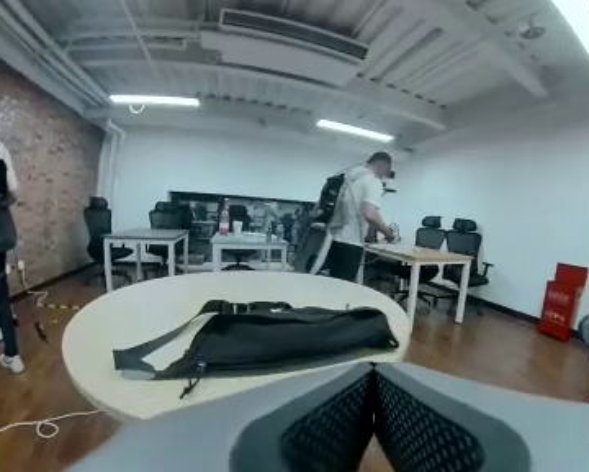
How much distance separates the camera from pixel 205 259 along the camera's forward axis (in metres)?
4.948

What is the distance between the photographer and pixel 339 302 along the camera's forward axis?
0.812 meters

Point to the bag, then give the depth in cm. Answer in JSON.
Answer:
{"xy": [257, 335], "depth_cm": 47.8}

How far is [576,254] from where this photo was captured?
1.420 m

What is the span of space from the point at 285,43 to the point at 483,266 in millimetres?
3520

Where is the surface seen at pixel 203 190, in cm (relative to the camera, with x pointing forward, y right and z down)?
(466.8, -168.5, -81.7)

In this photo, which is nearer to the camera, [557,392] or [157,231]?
[557,392]

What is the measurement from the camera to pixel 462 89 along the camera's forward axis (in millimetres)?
2574

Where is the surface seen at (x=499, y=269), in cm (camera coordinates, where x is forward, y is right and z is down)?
(237.7, 254.6, 42.8)

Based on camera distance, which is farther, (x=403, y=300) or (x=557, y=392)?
(x=403, y=300)

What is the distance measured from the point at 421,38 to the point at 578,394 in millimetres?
3448

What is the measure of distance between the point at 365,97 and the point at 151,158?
3.787m

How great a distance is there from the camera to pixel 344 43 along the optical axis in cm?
201.6

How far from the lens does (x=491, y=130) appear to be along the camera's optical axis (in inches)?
98.92

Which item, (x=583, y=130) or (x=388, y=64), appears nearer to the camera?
(x=583, y=130)

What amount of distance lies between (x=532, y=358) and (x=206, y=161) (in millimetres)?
5391

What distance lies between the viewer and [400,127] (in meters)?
4.358

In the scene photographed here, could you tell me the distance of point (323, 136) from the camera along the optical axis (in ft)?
14.165
